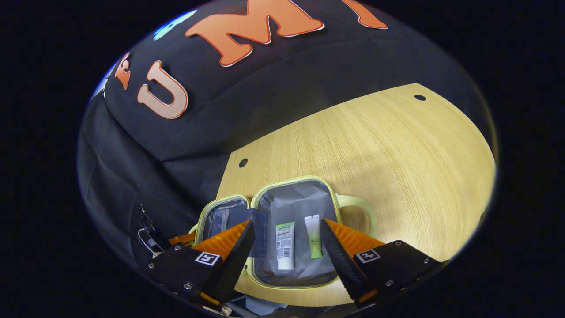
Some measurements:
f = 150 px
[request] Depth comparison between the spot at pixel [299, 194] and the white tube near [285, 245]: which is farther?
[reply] The more distant is the spot at pixel [299, 194].
